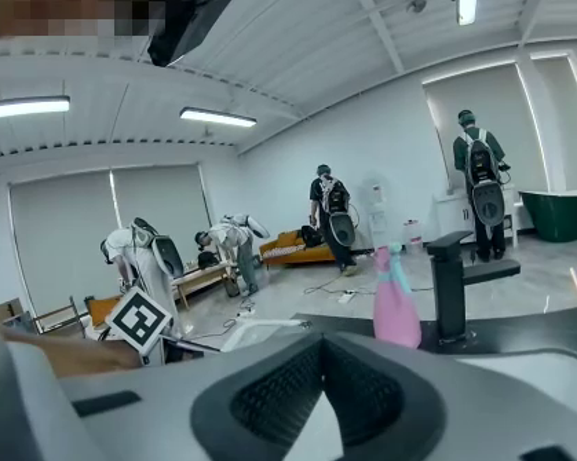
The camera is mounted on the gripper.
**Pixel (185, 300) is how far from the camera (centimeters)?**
Roughly 298 centimeters.

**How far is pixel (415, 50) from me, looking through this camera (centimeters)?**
It's about 189 centimeters away.

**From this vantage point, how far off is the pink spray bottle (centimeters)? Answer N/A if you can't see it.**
About 29 centimeters from the camera.

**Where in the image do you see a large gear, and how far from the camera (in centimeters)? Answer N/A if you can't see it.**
N/A

